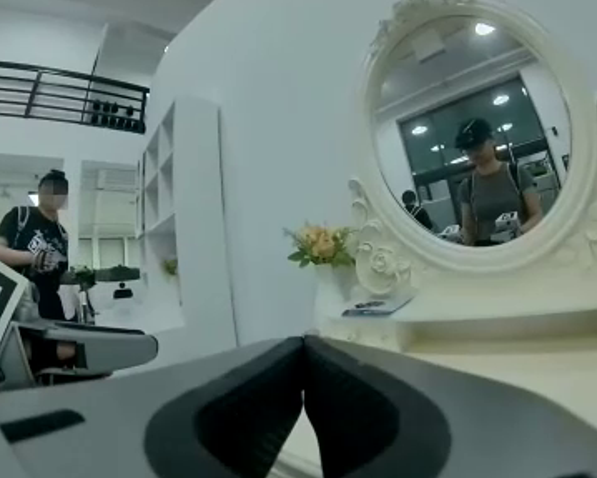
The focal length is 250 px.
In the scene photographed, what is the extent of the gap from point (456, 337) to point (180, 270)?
1.019 meters

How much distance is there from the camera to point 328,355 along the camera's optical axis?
92 millimetres

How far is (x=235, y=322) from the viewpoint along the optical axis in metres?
1.168

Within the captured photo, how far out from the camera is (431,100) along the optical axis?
1.659 ft

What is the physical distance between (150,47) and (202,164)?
3.995 meters

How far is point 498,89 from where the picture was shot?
1.308 ft

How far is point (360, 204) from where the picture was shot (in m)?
0.624

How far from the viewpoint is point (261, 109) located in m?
0.963

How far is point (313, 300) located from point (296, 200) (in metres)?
0.333

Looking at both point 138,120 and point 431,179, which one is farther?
point 138,120

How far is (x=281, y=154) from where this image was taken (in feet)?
2.890

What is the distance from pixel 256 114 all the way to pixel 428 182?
77.8 centimetres

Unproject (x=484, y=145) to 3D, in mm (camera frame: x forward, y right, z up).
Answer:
(442, 403, 194)

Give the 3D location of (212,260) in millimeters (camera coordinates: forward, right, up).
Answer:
(1136, -401, -103)

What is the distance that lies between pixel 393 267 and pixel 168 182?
47.13 inches

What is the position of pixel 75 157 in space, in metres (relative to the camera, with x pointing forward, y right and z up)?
(2.227, -2.557, 0.872)

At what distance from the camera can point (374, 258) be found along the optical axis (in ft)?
1.943

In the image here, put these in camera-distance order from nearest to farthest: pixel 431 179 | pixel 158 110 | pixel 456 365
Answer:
1. pixel 456 365
2. pixel 431 179
3. pixel 158 110

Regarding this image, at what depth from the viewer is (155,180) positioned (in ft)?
4.660

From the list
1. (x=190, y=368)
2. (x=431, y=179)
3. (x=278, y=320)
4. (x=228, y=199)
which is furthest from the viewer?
(x=228, y=199)

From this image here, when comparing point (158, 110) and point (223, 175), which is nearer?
point (223, 175)

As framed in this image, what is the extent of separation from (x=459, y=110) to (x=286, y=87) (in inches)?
24.92

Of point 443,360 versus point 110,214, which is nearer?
point 443,360
